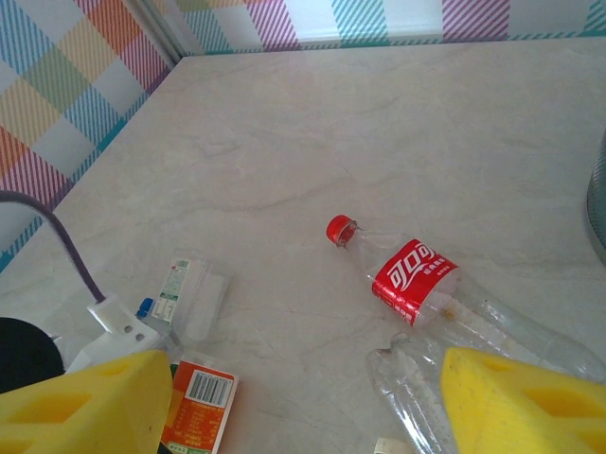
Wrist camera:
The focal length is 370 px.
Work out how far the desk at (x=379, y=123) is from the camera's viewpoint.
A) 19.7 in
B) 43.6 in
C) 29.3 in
A
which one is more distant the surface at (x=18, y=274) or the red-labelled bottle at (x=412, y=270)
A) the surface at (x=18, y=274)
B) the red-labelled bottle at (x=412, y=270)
A
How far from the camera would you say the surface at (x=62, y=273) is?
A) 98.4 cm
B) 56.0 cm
B
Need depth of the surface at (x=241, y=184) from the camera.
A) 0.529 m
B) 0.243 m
A
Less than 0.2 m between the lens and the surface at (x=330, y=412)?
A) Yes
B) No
B
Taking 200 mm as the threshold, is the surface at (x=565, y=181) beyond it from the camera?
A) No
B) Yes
B
